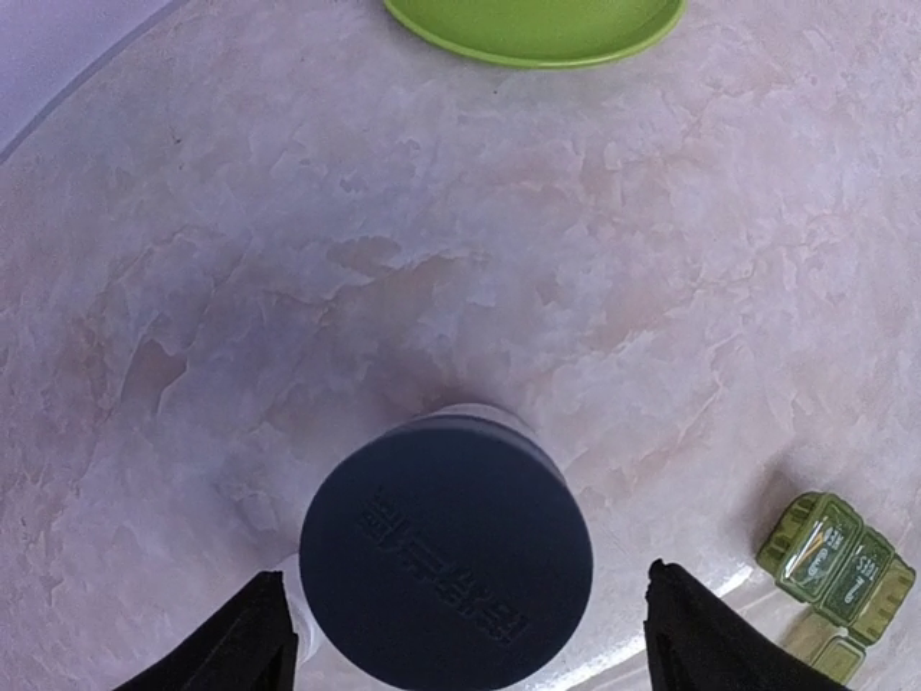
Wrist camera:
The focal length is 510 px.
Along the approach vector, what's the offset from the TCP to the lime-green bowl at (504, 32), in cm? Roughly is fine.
17 centimeters
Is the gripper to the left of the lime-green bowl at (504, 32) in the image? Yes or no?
yes
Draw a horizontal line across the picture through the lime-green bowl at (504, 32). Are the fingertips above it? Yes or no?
no
